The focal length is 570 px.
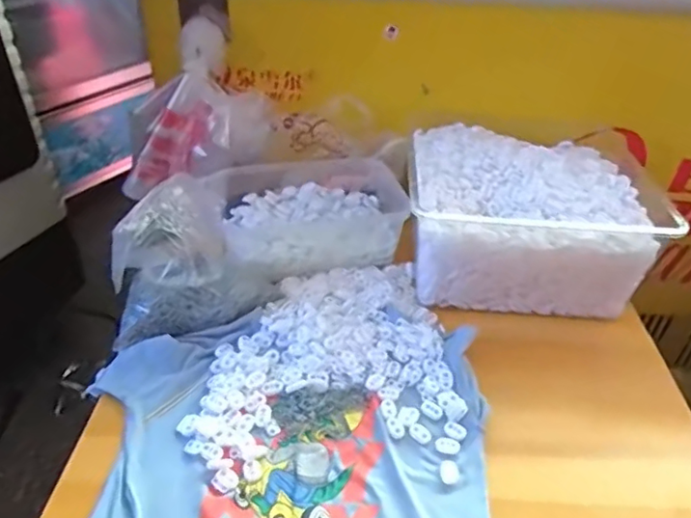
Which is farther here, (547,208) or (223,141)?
(223,141)

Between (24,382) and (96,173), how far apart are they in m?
0.885

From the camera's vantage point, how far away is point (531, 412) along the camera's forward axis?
23.02 inches

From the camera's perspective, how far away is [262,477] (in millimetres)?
504

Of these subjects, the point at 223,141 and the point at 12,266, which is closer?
the point at 223,141

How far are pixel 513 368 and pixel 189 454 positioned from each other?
349 millimetres

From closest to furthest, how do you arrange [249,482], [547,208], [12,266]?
[249,482], [547,208], [12,266]

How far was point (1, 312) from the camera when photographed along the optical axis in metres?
1.224

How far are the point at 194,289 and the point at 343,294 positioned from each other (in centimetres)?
17.2

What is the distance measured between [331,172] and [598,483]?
1.729 ft

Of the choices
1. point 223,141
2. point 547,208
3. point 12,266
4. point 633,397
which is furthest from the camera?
point 12,266

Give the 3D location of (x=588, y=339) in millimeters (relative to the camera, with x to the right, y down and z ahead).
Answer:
(290, 96, 671)

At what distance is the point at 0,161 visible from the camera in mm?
1146

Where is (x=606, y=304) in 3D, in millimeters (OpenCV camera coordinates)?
(312, 54, 671)

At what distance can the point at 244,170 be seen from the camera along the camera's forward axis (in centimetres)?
80.2

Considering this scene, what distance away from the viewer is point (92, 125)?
1906 mm

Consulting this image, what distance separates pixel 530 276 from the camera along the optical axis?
652mm

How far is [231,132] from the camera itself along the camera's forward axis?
0.789 meters

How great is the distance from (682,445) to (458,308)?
269 millimetres

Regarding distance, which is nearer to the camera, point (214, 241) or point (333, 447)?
point (333, 447)

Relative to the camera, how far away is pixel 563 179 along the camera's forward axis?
0.695m

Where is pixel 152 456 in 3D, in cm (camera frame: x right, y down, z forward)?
(-17.4, 17.9, 52.3)

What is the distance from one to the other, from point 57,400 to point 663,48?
5.207 ft
